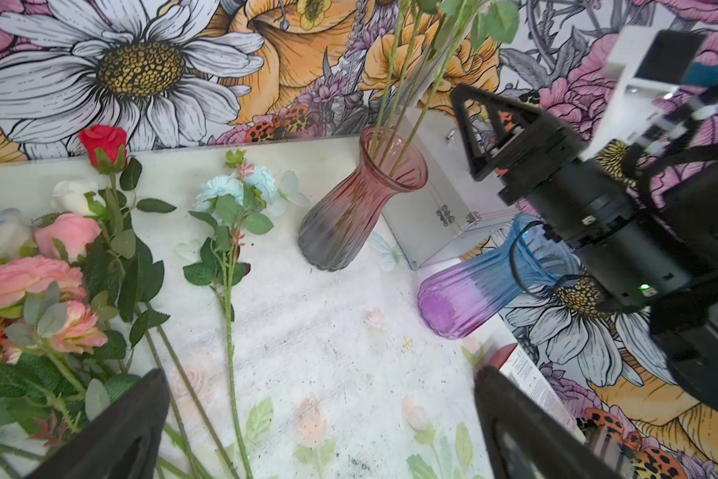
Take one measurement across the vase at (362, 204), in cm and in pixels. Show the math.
Physical size ≈ 22.2 cm
Edge pixels: (319, 268), (405, 141)
Apparent size = √((405 − 319)² + (268 − 141)²) = 153 px
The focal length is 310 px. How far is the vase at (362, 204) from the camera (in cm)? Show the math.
Distance from the camera = focal length × physical size ÷ apparent size = 310 × 22.2 ÷ 153 = 45.0 cm
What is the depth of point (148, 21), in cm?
37.5
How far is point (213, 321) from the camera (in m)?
0.400
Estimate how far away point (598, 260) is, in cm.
24.8
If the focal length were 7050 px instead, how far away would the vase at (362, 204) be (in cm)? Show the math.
Distance from the camera = focal length × physical size ÷ apparent size = 7050 × 22.2 ÷ 153 = 1022.9 cm
